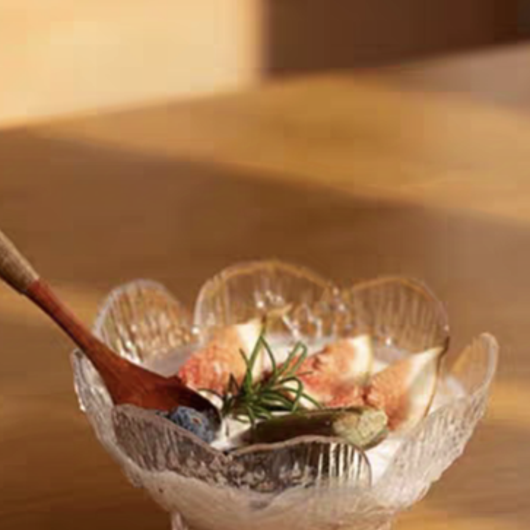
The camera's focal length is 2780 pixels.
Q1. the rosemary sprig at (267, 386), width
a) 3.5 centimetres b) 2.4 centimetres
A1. b

